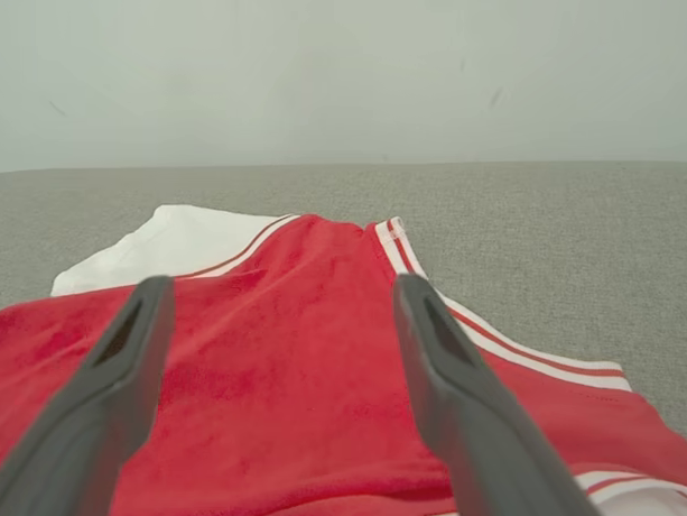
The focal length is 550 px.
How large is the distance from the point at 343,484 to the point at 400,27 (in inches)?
18.22

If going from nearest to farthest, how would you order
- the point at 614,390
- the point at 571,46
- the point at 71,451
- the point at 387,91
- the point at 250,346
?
the point at 71,451 < the point at 614,390 < the point at 250,346 < the point at 571,46 < the point at 387,91

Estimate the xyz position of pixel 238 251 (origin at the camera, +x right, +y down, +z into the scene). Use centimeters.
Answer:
(-6.7, -0.4, 34.5)

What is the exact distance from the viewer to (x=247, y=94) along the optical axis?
24.18 inches

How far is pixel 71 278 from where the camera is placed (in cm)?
34.3

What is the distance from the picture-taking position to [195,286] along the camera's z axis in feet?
0.97

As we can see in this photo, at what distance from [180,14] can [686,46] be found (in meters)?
0.49

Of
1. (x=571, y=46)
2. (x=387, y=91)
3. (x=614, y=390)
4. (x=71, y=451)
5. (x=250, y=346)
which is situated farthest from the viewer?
(x=387, y=91)

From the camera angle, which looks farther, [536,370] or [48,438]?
[536,370]

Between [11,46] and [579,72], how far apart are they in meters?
0.67

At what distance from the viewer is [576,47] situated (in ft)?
1.66

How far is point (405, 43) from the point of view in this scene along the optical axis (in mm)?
539

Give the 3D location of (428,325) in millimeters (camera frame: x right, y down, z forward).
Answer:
(14, 11, 94)

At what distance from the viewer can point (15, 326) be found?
25.8 centimetres

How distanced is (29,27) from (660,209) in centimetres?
69.5

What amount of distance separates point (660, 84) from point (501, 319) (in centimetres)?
36.3

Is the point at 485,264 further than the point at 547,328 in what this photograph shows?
Yes

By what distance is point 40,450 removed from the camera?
6.5 centimetres

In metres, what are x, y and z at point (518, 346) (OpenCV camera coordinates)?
(0.081, 0.041, 0.264)

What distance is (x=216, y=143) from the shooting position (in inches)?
26.13

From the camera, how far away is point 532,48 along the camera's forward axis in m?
0.52

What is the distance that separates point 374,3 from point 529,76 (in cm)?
16.5

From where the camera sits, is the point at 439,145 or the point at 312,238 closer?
the point at 312,238
